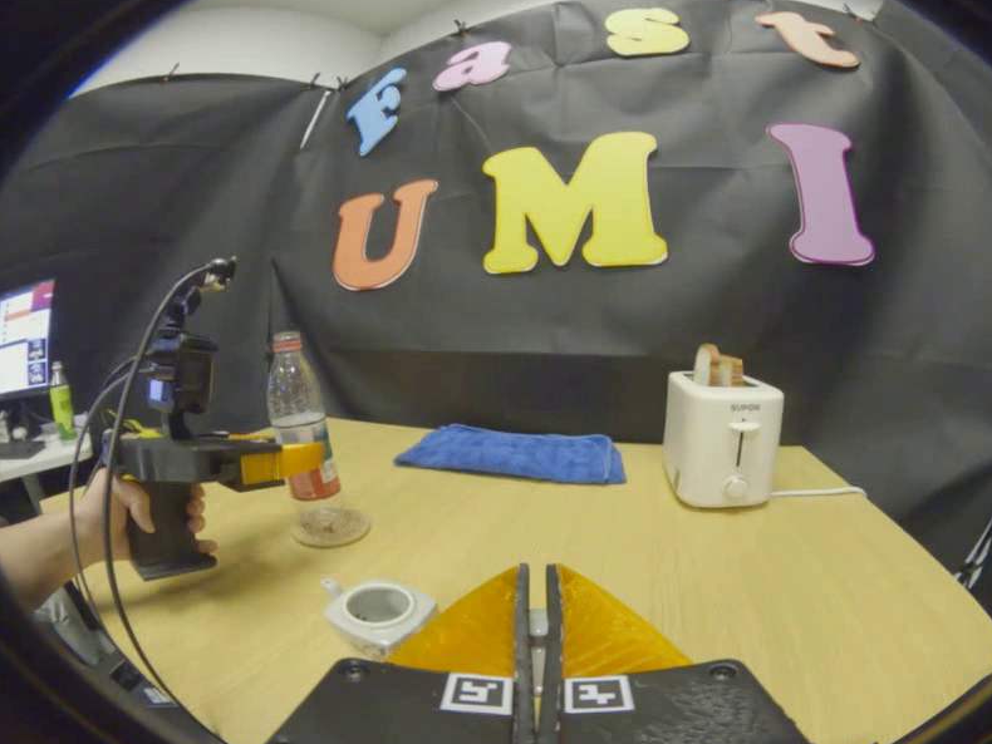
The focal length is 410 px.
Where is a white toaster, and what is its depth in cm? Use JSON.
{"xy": [722, 418], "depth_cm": 43.7}
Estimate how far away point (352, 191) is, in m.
0.951
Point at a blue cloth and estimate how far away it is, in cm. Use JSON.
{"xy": [571, 459], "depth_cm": 64.8}
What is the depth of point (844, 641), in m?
0.203
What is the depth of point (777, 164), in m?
0.484
